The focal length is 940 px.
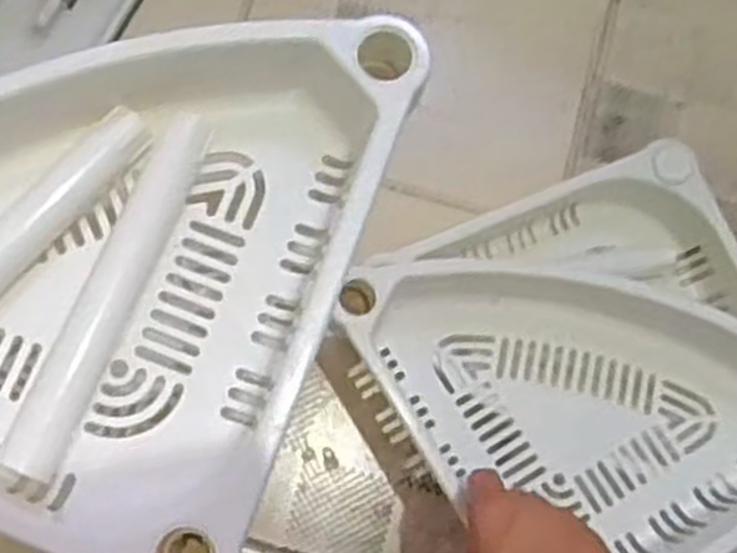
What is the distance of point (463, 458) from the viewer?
689 millimetres

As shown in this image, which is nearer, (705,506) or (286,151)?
(286,151)

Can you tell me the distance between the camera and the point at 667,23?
2.828 ft

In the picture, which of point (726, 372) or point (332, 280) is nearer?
point (332, 280)

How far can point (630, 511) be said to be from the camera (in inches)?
27.65

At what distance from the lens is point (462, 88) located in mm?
838

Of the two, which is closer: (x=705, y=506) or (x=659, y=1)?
(x=705, y=506)

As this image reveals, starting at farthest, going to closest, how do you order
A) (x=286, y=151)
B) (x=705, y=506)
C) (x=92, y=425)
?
(x=705, y=506) → (x=286, y=151) → (x=92, y=425)

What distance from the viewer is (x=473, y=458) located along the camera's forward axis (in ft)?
2.26

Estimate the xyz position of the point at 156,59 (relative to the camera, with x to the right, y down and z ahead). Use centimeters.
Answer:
(-10.5, -10.8, 45.5)

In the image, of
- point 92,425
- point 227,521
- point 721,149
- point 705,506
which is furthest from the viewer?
point 721,149

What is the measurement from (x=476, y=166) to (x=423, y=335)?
0.641 ft

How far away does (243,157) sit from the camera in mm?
476

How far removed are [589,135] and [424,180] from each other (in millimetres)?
144

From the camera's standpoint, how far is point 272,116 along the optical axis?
484mm

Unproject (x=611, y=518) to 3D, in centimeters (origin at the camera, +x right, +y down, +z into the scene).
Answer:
(16.9, 17.1, 70.1)

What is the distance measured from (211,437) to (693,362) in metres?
0.43

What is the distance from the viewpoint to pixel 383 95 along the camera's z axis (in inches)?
17.28

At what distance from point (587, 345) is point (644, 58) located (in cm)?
27.7

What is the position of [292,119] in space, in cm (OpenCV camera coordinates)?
(-4.0, -8.1, 48.5)

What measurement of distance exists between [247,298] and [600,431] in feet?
1.15

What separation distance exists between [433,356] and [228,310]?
273mm

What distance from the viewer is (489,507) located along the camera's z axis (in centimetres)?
57.4
